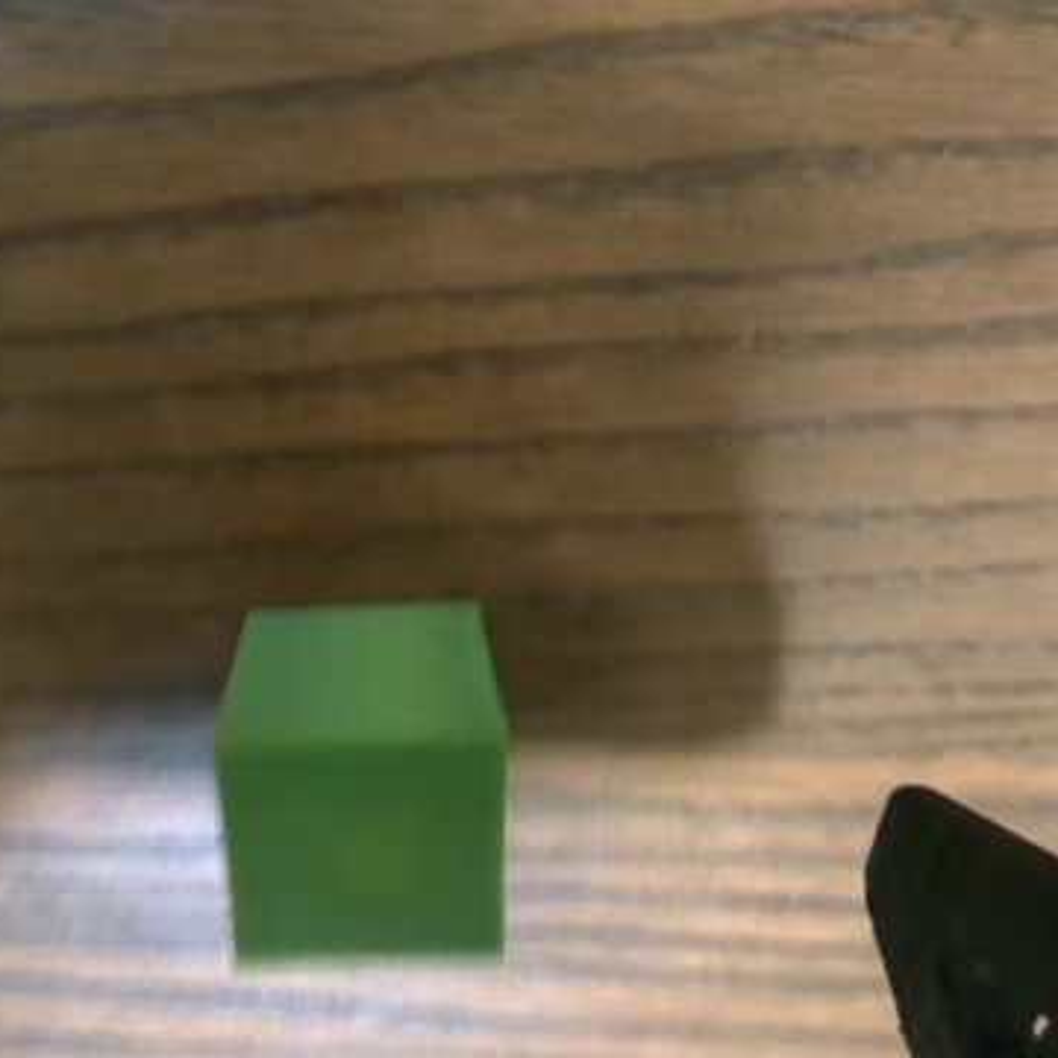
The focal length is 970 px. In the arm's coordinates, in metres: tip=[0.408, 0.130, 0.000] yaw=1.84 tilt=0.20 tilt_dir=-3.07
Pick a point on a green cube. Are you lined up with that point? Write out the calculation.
Green cube: pixel (362, 780)
Going straight down, the gripper lands at: (401, 834)
Offset right in the picture ≈ -0.004 m
Offset up in the picture ≈ 0.012 m
Picture right, in the arm's axes = (cos(yaw), sin(yaw)) = (cos(1.84), sin(1.84)) = (-0.266, 0.964)
Picture up, in the arm's axes = (-sin(yaw), cos(yaw)) = (-0.964, -0.266)
Move = offset right × picture right + offset up × picture up = -0.004 × (-0.266, 0.964) + 0.012 × (-0.964, -0.266) = (-0.011, -0.007) m
Goal = tip + move = (0.408, 0.130) + (-0.011, -0.007) = (0.397, 0.123) m
Distance to move = √((-0.011)² + (-0.007)²) = 0.013 m
Lined up (within 0.02 m)? 0.013 < 0.02, so yes
